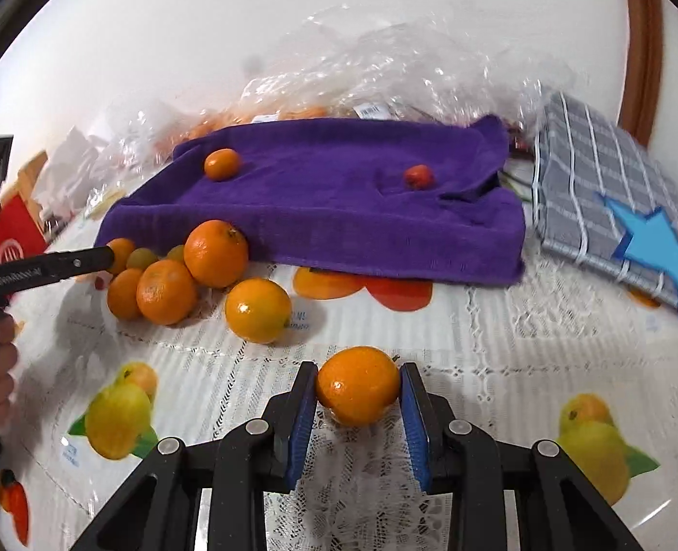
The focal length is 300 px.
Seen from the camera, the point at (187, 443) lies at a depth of 11 cm.
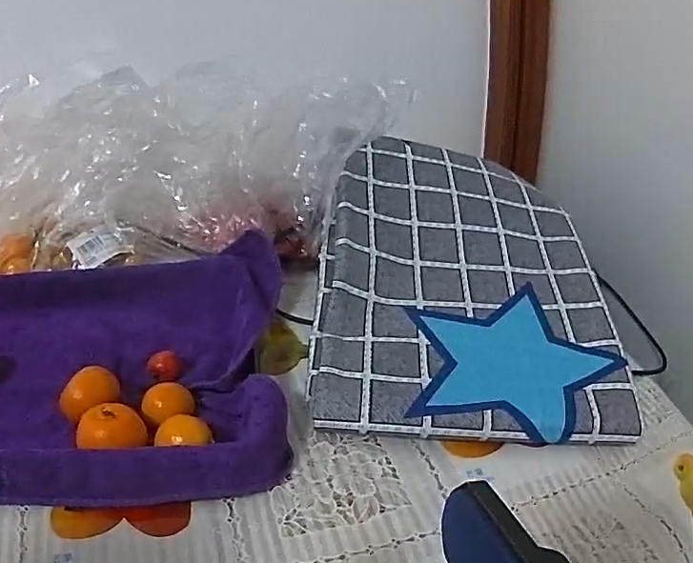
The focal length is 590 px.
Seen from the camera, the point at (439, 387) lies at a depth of 38 cm.
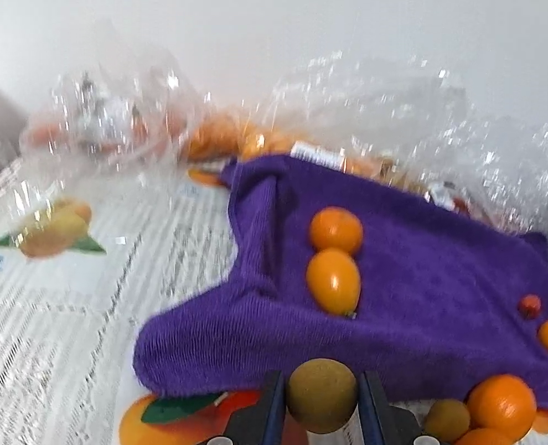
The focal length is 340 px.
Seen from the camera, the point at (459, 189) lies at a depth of 37 cm.
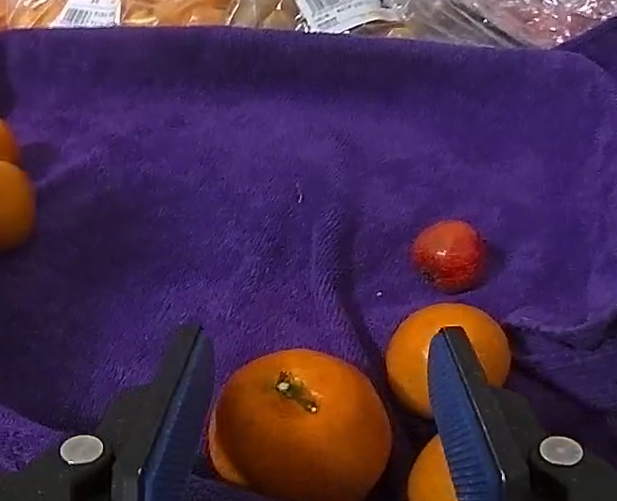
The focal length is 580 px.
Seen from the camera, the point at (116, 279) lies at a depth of 20 cm.
